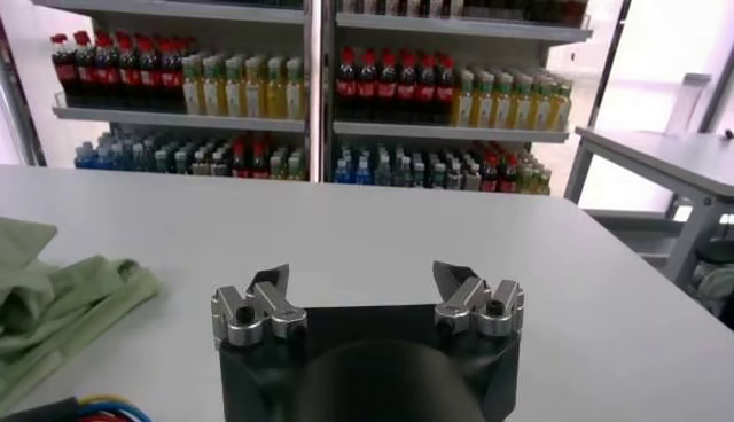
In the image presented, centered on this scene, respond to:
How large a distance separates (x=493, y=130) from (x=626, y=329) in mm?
1122

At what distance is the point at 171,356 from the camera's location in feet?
0.94

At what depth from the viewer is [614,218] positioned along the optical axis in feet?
7.11

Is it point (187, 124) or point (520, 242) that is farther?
point (187, 124)

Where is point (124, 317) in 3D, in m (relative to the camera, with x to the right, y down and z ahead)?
(-0.215, 0.091, 0.324)

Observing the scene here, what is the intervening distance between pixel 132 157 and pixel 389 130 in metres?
0.98

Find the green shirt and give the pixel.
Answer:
(52, 292)

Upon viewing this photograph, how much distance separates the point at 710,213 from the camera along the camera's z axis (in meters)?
0.78

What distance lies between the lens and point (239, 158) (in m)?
1.41

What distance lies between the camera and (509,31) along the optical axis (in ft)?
4.17

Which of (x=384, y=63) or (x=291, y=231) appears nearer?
(x=291, y=231)

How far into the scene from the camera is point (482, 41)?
155.8 centimetres

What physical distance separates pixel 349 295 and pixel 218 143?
1380mm

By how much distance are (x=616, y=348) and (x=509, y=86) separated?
119.4 centimetres

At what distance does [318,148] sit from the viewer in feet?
4.34

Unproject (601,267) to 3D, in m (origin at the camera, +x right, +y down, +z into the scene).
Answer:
(0.270, 0.065, 0.437)

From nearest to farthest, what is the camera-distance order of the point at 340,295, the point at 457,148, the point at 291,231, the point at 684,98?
the point at 340,295, the point at 291,231, the point at 684,98, the point at 457,148

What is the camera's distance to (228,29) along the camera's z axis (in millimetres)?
1486
